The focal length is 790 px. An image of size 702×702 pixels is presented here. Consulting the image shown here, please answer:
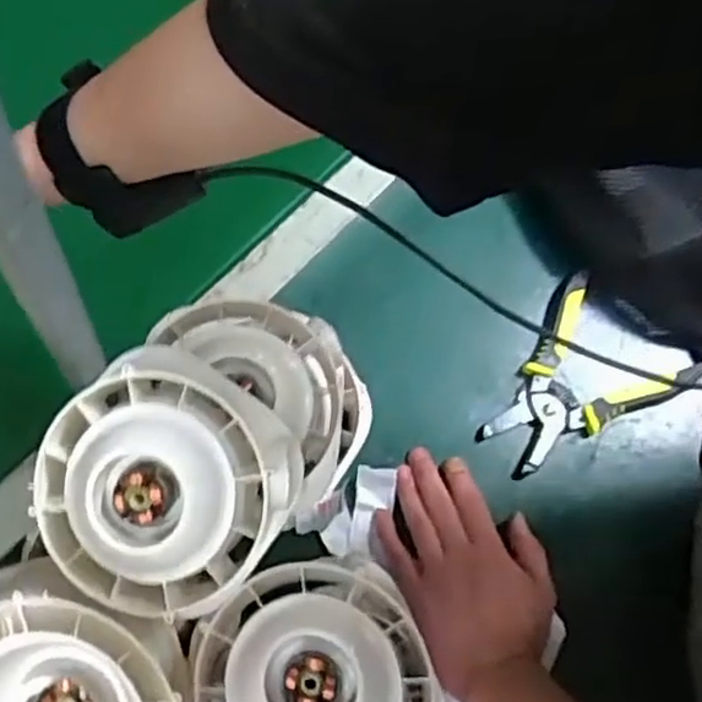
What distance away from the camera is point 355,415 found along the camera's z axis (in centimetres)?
54.5

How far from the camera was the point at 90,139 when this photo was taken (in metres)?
0.378

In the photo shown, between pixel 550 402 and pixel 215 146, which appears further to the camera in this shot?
pixel 550 402

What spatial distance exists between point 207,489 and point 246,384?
82 mm

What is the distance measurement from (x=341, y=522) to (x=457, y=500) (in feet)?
0.262

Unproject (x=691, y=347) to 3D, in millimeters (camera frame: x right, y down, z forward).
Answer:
(251, -3, 649)

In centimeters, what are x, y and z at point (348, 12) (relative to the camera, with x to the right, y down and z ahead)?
(-0.2, -13.8, 32.6)

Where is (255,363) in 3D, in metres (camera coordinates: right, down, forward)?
(-0.059, 0.008, 0.475)

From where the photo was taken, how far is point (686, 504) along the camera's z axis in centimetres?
61.2

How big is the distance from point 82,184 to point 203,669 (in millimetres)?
275

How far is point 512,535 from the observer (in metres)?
0.566

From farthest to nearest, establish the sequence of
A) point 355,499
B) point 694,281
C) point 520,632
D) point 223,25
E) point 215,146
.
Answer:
1. point 694,281
2. point 355,499
3. point 520,632
4. point 215,146
5. point 223,25

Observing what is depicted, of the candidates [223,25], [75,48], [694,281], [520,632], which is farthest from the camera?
[75,48]

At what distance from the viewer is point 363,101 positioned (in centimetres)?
35.5

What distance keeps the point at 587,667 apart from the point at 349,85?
494 millimetres

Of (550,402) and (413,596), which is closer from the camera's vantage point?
(413,596)

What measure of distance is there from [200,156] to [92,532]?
0.201 m

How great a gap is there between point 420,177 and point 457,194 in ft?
0.079

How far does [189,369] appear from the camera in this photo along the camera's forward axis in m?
0.449

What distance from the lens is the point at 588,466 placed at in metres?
0.606

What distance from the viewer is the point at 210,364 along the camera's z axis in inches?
18.16

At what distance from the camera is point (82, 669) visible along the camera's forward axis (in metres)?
0.354

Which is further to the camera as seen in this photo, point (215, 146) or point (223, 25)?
point (215, 146)
